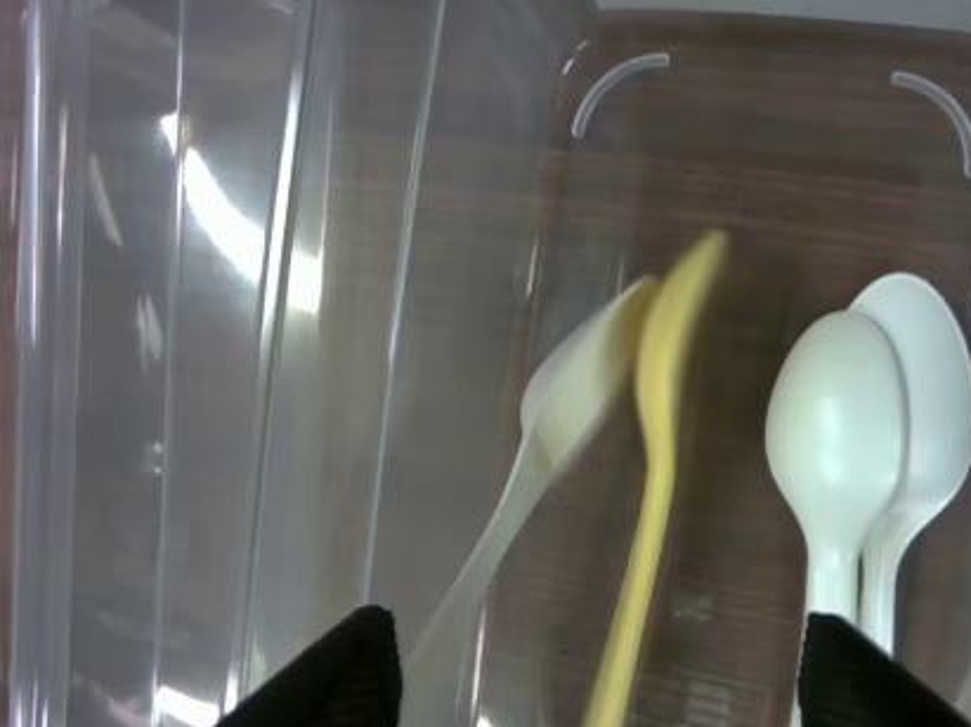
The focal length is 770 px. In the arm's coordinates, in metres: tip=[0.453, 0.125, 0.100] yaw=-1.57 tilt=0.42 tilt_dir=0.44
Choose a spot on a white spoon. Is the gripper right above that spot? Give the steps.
White spoon: at (837, 418)
Going straight down, the gripper lands at: (679, 477)
Gap right in the image ≈ 0.039 m
Gap up in the image ≈ 0.018 m
Image right, in the arm's axes = (cos(yaw), sin(yaw)) = (cos(-1.57), sin(-1.57)) = (0.001, -1.000)
Image up, in the arm's axes = (-sin(yaw), cos(yaw)) = (1.000, 0.001)
Move = gap right × image right + gap up × image up = 0.039 × (0.001, -1.000) + 0.018 × (1.000, 0.001) = (0.018, -0.039) m
New position = tip + move = (0.453, 0.125) + (0.018, -0.039) = (0.471, 0.086) m
Length of the move = √(0.018² + (-0.039)²) = 0.043 m
Lined up (within 0.02 m)? 0.043 ≥ 0.02, so no
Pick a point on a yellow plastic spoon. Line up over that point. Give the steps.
Yellow plastic spoon: at (691, 277)
Going straight down, the gripper lands at: (679, 477)
Gap right in the image ≈ 0.003 m
Gap up in the image ≈ 0.054 m
Image right, in the arm's axes = (cos(yaw), sin(yaw)) = (cos(-1.57), sin(-1.57)) = (0.001, -1.000)
Image up, in the arm's axes = (-sin(yaw), cos(yaw)) = (1.000, 0.001)
Move = gap right × image right + gap up × image up = 0.003 × (0.001, -1.000) + 0.054 × (1.000, 0.001) = (0.054, -0.003) m
New position = tip + move = (0.453, 0.125) + (0.054, -0.003) = (0.507, 0.122) m
Length of the move = √(0.054² + (-0.003)²) = 0.054 m
Lined up already (within 0.02 m)? 0.054 ≥ 0.02, so no
